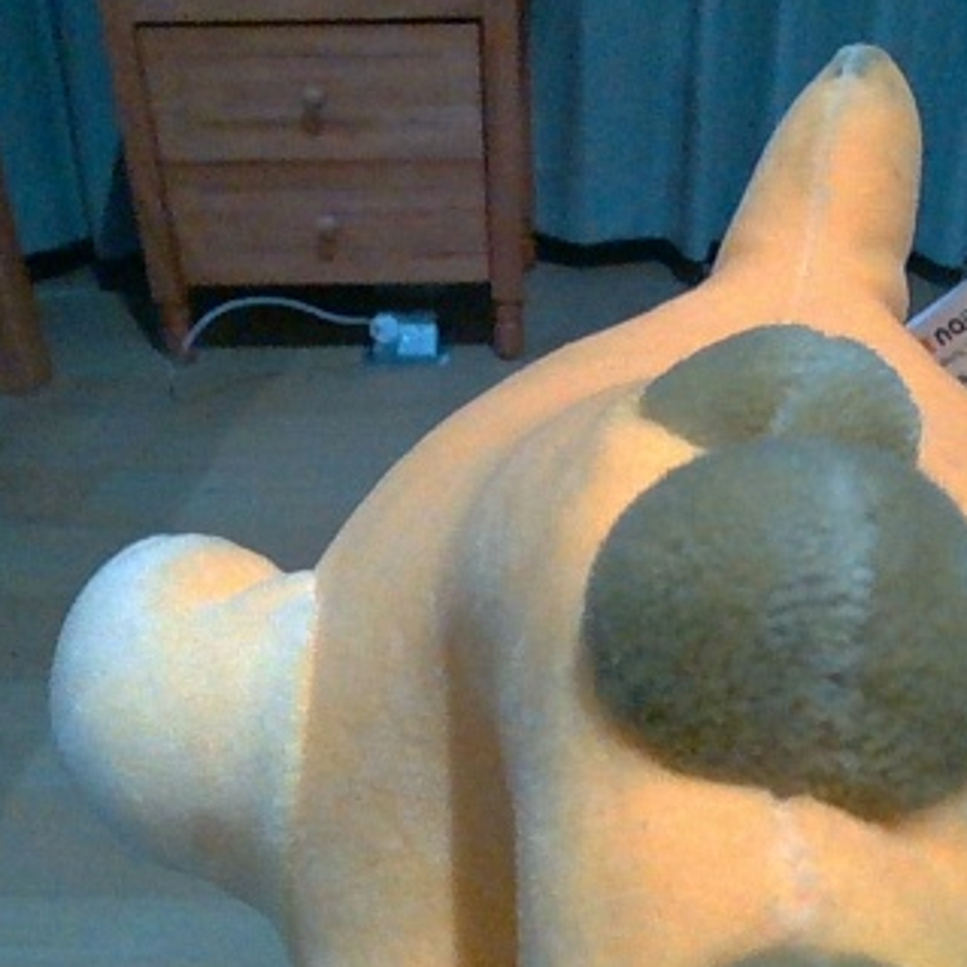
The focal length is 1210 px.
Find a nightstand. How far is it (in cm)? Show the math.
Location: (316, 71)
Edge pixels: (122, 134), (528, 134)
Span in pixels = 528 - 122 = 406 px
True span ≈ 45.3 cm
Distance from the camera = focal length * true span / span in pixels = 1210 * 45.3 / 406 = 135.0 cm
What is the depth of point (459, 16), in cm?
127.6
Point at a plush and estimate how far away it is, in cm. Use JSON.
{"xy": [722, 701], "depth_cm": 6.1}
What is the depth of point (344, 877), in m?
0.13
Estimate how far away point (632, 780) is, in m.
0.07
